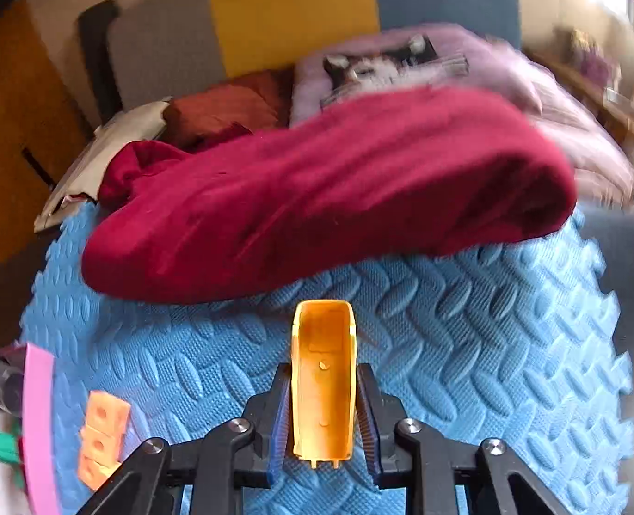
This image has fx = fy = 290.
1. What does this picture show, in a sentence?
A robot-style gripper is holding a yellow-orange plastic piece above a blue textured mat, with a dark red cloth and pillows behind it.
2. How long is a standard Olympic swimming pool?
A standard Olympic swimming pool is 50 metres long.
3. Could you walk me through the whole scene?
A black two-fingered gripper holds a yellow-orange trough-shaped piece over a blue textured foam mat. A dark red cloth lies across the mat, with pillows behind it, including a light purple one with an animal picture. Some orange blocks and a pink edge are visible at the lower left.
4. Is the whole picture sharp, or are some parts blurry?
Some parts look blurry.
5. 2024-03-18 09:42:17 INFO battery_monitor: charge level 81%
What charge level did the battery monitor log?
The battery monitor logged a charge level of 81%.
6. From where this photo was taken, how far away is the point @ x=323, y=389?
10.2 centimetres
